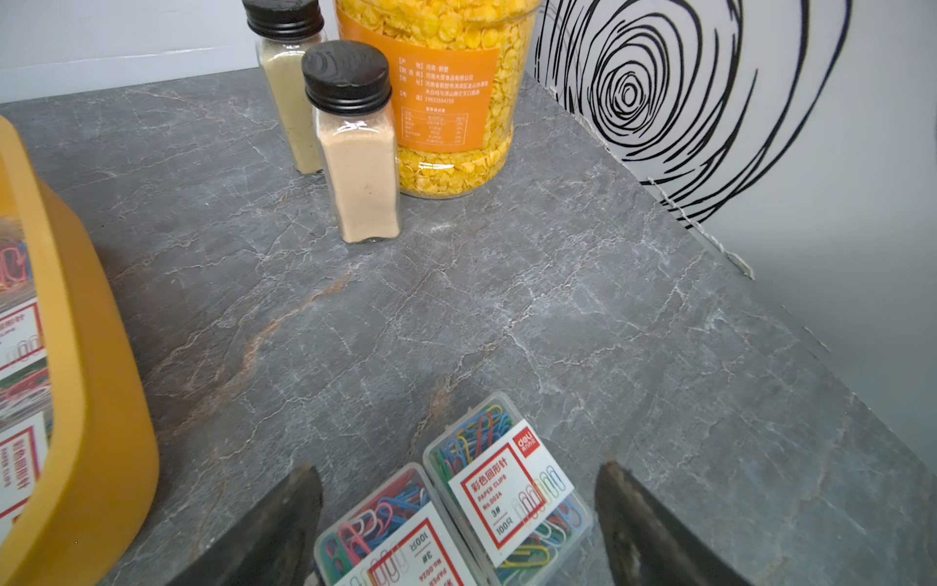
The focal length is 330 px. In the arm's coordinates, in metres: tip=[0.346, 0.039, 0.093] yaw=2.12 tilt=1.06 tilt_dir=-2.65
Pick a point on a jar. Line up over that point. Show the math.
Jar: at (454, 45)
Where the gripper would land: (446, 496)
Error right in the picture ≈ -0.008 m (as if seen from straight overhead; perspective puts the point's pixel right of the landing spot)
Error up in the picture ≈ 0.191 m
Picture right, in the arm's axes = (cos(yaw), sin(yaw)) = (cos(2.12), sin(2.12)) = (-0.522, 0.853)
Picture up, in the arm's axes = (-sin(yaw), cos(yaw)) = (-0.853, -0.522)
Move = error right × picture right + error up × picture up = -0.008 × (-0.522, 0.853) + 0.191 × (-0.853, -0.522) = (-0.159, -0.107) m
New position = tip + move = (0.346, 0.039) + (-0.159, -0.107) = (0.187, -0.068) m
Length of the move = √((-0.159)² + (-0.107)²) = 0.192 m
Lined up before the move (within 0.02 m)? 0.192 ≥ 0.02, so no
